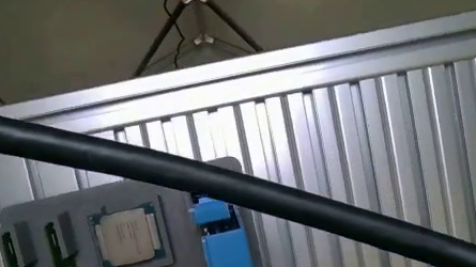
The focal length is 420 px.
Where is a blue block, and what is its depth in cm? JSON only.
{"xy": [226, 250], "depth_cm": 19.6}
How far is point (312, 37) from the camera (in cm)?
120.7
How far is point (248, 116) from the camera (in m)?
0.35
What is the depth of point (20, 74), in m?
1.19
